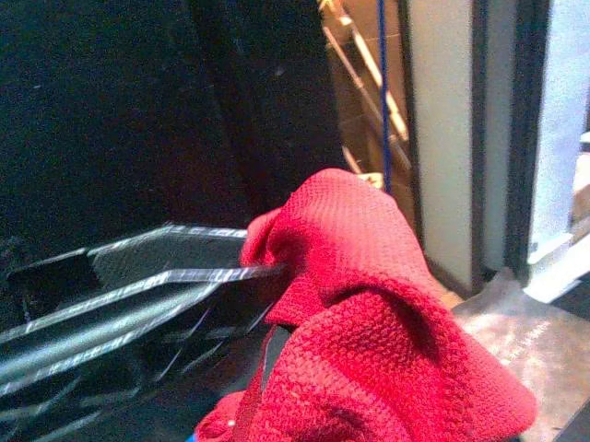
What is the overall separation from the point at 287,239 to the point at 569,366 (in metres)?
1.050

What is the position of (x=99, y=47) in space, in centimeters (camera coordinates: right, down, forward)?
(-15.1, -12.9, 28.1)

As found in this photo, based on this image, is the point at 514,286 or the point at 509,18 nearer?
the point at 509,18

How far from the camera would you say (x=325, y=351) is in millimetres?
61

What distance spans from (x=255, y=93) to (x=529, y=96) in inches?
31.93

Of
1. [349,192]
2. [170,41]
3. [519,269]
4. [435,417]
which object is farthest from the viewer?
[519,269]

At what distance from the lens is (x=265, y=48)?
346mm

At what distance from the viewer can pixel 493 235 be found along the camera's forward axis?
99.8 cm

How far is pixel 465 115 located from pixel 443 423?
953 millimetres

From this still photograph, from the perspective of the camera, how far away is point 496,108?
874mm

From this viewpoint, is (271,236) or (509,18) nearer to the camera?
(271,236)

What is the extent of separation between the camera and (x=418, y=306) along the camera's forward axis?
61 mm

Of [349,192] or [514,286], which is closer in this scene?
[349,192]

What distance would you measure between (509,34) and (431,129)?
0.270 meters

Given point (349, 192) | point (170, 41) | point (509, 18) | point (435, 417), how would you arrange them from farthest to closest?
point (509, 18), point (170, 41), point (349, 192), point (435, 417)

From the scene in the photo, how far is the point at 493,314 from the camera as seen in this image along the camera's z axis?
1025mm

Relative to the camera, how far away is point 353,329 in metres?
0.061

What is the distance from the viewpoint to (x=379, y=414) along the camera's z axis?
5.9cm

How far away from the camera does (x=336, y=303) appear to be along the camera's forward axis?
0.225ft

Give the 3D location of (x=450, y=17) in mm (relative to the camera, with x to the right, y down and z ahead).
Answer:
(349, -454, 839)

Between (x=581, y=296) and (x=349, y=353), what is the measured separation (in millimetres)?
1247

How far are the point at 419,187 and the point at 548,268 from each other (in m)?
0.430

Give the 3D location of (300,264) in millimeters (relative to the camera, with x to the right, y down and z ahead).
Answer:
(1, 11, 83)
